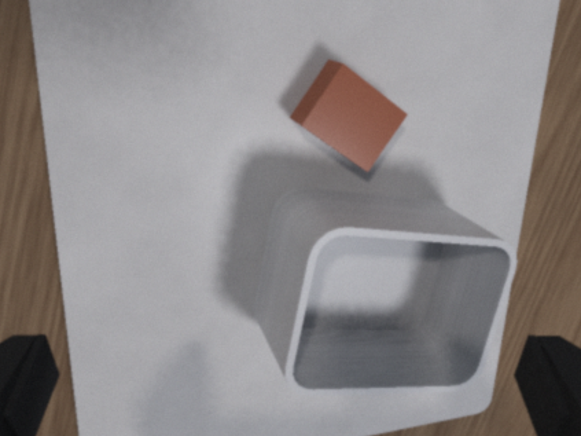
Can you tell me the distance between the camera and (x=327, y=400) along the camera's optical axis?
32.6cm

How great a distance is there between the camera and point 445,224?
0.852 ft

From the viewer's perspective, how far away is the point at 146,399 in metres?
0.29

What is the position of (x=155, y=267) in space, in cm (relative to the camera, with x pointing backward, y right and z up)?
(-26.9, -6.2, -2.3)

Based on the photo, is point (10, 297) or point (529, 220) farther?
point (529, 220)

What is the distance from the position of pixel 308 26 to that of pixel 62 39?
0.10 m

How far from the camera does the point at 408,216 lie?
0.26 metres

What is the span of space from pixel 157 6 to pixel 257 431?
0.22m

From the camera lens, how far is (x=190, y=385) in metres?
0.30

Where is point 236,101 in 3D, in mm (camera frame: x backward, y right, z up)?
(-254, -23, 51)

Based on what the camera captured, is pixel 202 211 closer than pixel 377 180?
Yes

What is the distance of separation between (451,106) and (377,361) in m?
0.13

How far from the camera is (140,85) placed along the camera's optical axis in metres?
0.24

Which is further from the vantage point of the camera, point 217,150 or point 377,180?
point 377,180

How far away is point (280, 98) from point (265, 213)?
54 millimetres

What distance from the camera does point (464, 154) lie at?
298 mm

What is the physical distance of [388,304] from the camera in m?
0.31
